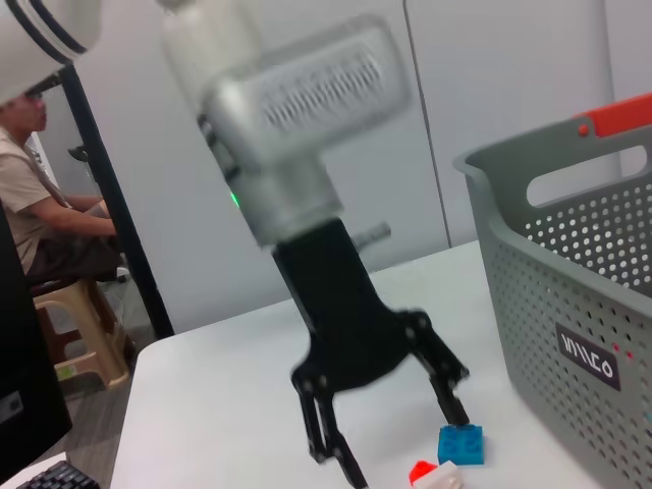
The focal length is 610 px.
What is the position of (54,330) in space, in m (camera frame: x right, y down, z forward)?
(-1.231, 0.366, 2.765)

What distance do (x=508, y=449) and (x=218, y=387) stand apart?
0.305m

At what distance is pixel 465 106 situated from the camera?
0.777 metres

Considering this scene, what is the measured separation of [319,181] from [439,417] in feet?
0.761

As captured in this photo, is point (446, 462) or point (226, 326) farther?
point (226, 326)

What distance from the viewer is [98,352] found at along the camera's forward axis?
2.361 m

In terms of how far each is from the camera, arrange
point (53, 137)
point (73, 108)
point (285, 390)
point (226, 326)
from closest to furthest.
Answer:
point (285, 390) → point (226, 326) → point (73, 108) → point (53, 137)

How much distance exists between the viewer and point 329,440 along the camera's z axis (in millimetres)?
391

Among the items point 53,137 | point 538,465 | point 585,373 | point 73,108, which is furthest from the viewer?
point 53,137

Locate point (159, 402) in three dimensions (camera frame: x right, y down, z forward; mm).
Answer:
(-176, 157, 632)

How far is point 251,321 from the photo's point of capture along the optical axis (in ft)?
2.501

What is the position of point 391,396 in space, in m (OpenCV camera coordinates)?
(0.052, 0.129, 0.537)

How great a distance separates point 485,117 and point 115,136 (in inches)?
17.93

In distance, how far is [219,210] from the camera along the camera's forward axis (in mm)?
785

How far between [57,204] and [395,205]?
1678 millimetres

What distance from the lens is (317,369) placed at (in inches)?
15.14

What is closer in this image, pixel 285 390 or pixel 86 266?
pixel 285 390

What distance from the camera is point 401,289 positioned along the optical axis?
2.416 ft

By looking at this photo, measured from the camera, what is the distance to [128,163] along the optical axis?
2.479 feet

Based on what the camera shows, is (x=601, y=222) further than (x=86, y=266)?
No

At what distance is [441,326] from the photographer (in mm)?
630

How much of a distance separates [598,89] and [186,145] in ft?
1.702

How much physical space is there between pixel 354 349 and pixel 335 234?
0.073 meters
